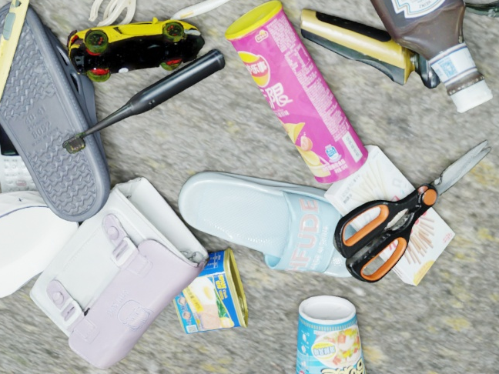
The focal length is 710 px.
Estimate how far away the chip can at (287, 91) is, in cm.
80.4
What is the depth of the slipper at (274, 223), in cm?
86.2
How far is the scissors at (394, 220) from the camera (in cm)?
82.4
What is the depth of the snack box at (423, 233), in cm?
84.5
